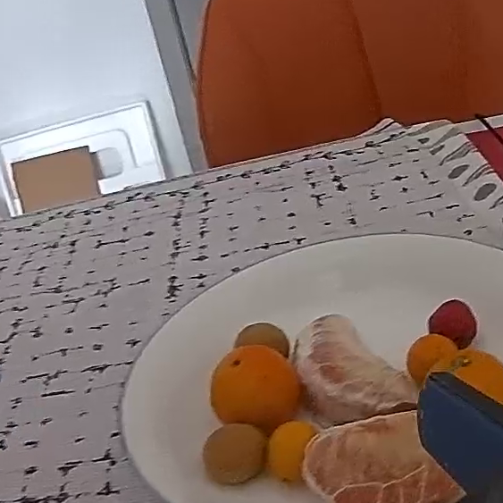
Operator: If this photo were printed across a two-page spread, which page would the white plate near (x=383, y=280) be on, right or left?
Robot: right
Operator: If a robot asked for the item further left, in the camera's view, chose wrongly, which did it take, the red fruit near (x=452, y=321) or the brownish-green round fruit near (x=234, y=454)?
Robot: the red fruit
Operator: In 'from the camera, the brownish-green round fruit near (x=234, y=454) is on the ___ of the red fruit near (x=452, y=321)', which option is incorrect, right or left?
Robot: right
